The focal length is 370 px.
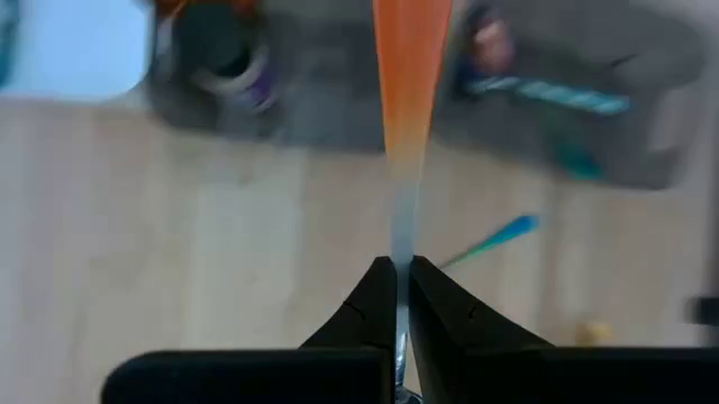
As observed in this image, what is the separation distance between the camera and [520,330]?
0.063 meters

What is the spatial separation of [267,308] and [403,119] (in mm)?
281

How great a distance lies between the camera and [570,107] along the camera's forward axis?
345 millimetres

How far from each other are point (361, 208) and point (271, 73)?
14.1cm

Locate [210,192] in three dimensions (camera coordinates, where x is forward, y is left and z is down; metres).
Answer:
(0.319, 0.133, -0.012)

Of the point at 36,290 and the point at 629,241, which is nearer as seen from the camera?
the point at 36,290

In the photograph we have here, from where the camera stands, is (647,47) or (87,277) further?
(647,47)

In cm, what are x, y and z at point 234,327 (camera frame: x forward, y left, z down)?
(32.4, 11.5, 10.9)

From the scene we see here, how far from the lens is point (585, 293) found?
353 millimetres

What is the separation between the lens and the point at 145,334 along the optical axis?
317 millimetres

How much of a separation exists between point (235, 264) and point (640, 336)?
1.314 ft

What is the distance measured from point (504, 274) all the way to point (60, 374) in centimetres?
40.7

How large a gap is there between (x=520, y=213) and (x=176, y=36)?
0.310 metres

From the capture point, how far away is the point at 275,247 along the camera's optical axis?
32.5 centimetres

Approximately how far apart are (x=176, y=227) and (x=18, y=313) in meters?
0.150

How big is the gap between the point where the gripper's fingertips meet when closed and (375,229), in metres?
0.223

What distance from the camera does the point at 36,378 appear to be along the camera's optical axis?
310 millimetres

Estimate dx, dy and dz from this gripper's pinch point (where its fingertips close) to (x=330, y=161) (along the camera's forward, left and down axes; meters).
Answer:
(0.217, 0.038, -0.059)

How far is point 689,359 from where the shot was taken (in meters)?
0.035

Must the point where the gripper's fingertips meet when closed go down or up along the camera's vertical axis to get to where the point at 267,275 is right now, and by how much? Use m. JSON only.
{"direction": "down", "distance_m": 0.044}

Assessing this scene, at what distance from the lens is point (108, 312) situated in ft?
1.030

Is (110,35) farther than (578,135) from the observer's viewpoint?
No

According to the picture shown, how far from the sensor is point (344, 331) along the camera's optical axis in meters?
0.063

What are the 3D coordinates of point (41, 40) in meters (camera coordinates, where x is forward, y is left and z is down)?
(0.298, 0.266, -0.136)

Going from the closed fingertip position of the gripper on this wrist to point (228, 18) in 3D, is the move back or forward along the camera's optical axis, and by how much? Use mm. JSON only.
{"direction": "forward", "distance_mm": 93}
